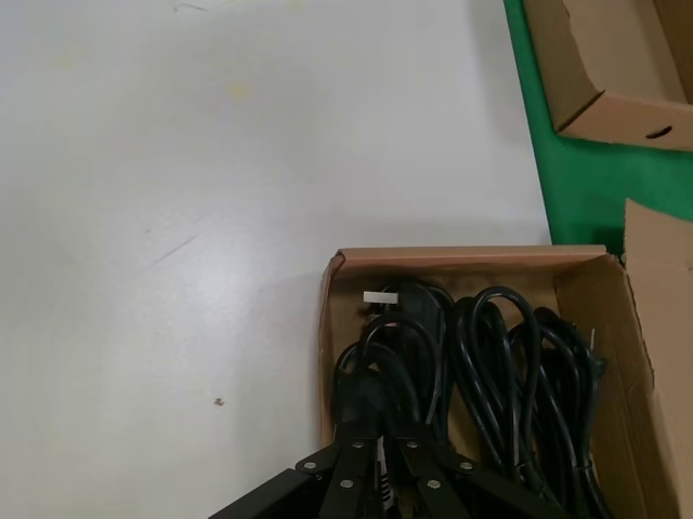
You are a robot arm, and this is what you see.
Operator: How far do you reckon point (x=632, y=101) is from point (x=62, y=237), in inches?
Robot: approx. 16.0in
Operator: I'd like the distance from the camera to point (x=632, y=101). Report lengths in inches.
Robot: approx. 12.5in
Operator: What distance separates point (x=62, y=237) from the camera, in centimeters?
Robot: approx. 25.4cm
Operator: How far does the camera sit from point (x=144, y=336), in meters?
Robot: approx. 0.248m
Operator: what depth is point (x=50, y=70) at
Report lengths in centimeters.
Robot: approx. 28.2cm
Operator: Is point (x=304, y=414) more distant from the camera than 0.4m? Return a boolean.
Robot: false
